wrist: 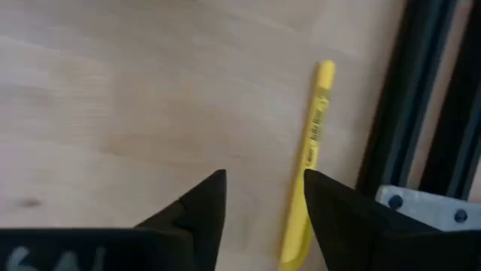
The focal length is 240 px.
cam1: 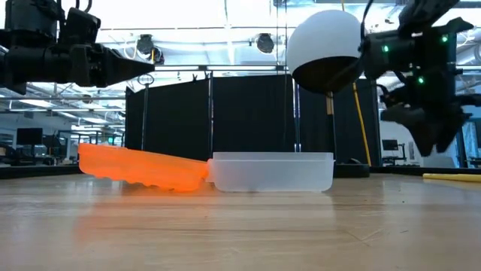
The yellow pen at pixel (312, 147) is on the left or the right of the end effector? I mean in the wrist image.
Right

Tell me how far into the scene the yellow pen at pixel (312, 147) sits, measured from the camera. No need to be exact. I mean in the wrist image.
0.16 metres

